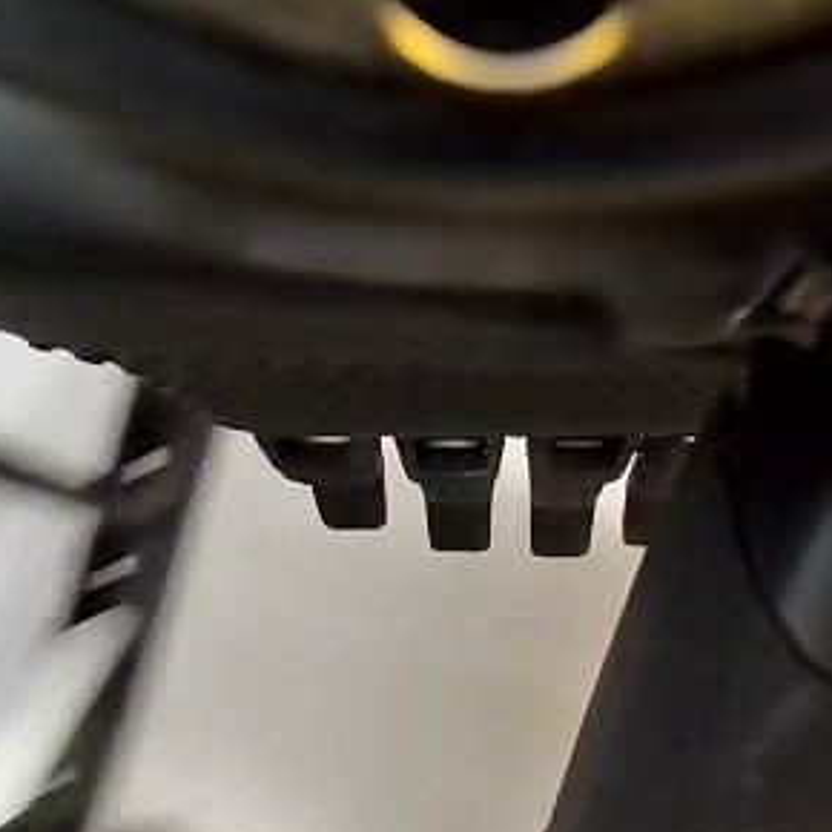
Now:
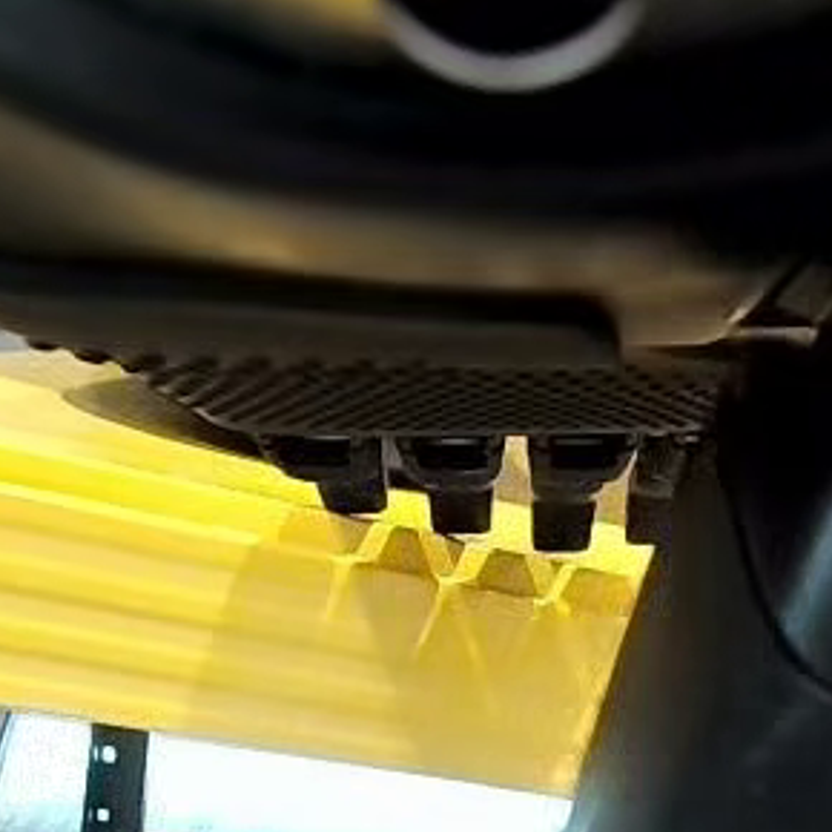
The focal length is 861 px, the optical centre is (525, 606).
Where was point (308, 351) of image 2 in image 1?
on the gripper
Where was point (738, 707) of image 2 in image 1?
on the gripper
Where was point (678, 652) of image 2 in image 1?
on the gripper
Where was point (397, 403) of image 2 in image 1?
on the gripper
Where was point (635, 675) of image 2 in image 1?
on the gripper
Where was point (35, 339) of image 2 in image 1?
on the gripper
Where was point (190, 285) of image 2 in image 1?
on the gripper
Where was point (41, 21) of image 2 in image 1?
on the gripper
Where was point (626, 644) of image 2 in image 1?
on the gripper
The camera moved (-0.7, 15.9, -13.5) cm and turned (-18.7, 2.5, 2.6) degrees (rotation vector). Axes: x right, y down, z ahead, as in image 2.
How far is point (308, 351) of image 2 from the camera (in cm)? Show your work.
Same point in image 1: it moves with the camera, so can't triangulate
Estimated depth ≈ 6.3 cm
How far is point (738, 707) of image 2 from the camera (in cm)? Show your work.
Same point in image 1: it moves with the camera, so can't triangulate
Estimated depth ≈ 6.6 cm
